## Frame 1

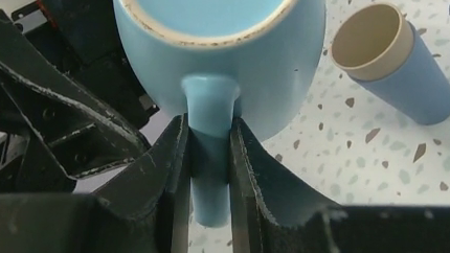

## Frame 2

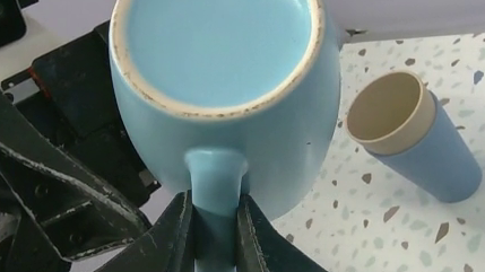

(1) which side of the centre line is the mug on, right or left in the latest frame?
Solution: right
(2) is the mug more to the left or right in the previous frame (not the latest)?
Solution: right
